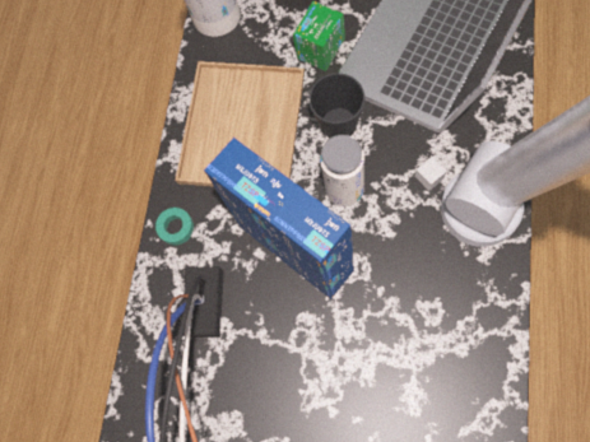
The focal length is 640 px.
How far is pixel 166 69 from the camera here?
6.497 ft

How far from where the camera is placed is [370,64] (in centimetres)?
109.5

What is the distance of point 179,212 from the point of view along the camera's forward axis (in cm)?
104.3

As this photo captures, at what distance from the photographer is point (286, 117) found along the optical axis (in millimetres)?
1091

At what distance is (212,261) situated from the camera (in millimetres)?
1031

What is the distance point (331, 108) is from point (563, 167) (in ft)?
1.583

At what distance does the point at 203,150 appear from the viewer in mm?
1089

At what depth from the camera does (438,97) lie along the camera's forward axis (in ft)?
3.488

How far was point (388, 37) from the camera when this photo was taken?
3.633 feet

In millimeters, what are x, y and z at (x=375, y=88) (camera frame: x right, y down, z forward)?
(137, -226, 1080)

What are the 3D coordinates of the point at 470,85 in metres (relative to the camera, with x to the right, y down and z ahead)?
(0.265, -0.204, 0.952)

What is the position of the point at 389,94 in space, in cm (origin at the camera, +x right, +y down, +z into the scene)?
(16.0, -21.4, 107.4)

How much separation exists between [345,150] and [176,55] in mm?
1247

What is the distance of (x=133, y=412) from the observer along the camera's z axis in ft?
3.194

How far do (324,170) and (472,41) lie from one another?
39.1 cm
